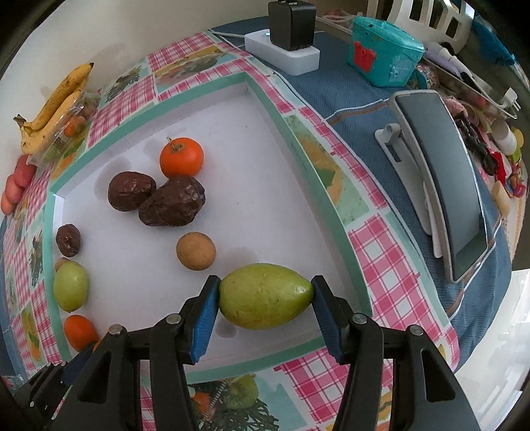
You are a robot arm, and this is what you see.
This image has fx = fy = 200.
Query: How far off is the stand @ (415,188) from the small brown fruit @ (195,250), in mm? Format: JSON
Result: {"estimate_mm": 181}
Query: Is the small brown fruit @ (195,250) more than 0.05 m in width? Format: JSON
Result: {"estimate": false}
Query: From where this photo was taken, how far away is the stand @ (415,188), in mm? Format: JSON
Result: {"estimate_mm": 138}
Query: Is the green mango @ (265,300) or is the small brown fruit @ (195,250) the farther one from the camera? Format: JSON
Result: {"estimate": "small brown fruit"}
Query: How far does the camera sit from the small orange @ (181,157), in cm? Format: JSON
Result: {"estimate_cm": 13.1}
